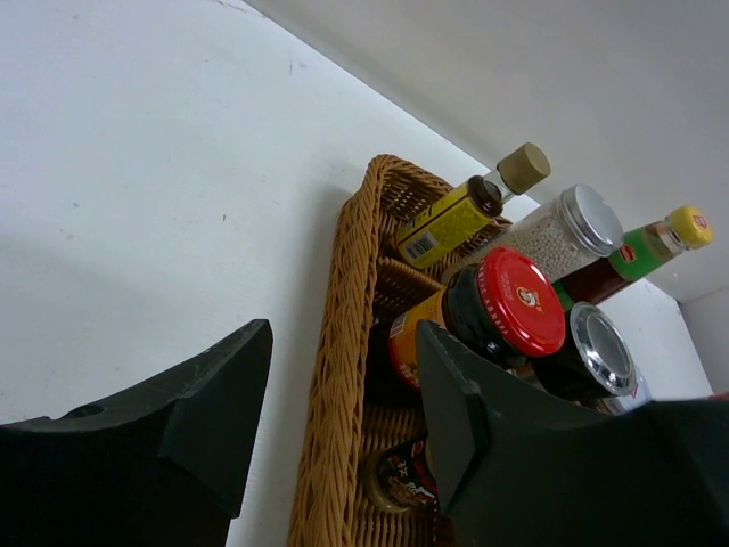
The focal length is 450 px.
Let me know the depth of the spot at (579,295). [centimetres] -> Looks like 38.9 cm.
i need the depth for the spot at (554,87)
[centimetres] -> Depth: 56.6 cm.
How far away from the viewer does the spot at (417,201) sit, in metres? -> Its depth is about 0.423 m.
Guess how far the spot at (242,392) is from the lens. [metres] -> About 0.116 m from the camera.
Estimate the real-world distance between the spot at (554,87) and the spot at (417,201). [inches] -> The distance is about 11.7 in.
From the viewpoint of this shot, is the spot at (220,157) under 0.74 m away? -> yep
